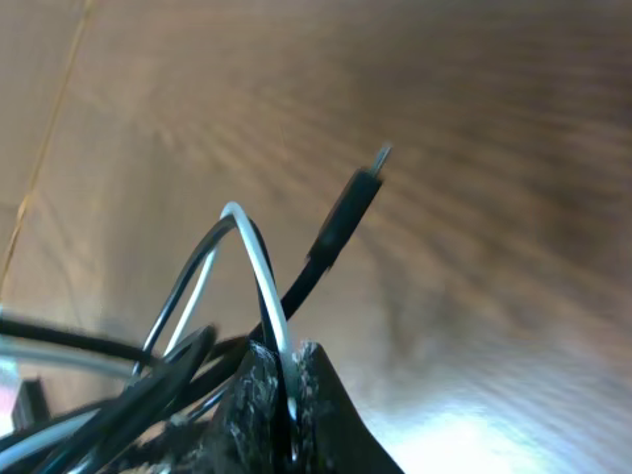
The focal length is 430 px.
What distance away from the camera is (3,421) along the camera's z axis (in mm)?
933

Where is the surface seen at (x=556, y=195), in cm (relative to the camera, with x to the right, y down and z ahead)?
(9.8, -1.7, 18.5)

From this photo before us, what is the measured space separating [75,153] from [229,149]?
1.386ft

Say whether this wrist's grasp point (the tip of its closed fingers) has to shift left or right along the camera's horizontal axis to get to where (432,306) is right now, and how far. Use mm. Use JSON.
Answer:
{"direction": "right", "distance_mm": 65}

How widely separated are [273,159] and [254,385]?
0.816 ft

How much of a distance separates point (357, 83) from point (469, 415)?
0.193 metres

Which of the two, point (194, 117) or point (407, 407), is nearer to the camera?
point (407, 407)

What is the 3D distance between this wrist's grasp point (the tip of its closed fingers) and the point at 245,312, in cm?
20.8

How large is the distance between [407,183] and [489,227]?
49 mm

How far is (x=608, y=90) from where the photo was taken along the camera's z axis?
18.0cm

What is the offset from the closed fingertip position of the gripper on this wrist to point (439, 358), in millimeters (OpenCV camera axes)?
(66, 22, 110)

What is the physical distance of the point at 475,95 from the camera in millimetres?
216

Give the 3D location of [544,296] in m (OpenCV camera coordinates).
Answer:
(0.091, 0.024, 0.181)

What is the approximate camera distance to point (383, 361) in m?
0.223

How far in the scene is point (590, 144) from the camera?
0.592 feet

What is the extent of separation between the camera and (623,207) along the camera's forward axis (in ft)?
0.557

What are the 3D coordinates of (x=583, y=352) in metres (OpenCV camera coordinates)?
(0.099, 0.043, 0.170)

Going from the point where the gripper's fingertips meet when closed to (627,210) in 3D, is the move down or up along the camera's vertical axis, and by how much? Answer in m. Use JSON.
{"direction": "up", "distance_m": 0.044}

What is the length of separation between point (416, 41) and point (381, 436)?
0.212 meters

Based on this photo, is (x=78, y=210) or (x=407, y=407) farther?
(x=78, y=210)

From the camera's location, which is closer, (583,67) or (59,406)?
(583,67)

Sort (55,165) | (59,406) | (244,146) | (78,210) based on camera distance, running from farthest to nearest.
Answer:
(55,165), (78,210), (59,406), (244,146)

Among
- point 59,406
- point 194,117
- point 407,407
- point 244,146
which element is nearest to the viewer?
point 407,407

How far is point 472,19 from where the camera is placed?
0.225 metres

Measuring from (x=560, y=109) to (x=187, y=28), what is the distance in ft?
1.274

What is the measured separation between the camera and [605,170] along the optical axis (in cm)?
17.6

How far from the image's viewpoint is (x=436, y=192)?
22.0cm
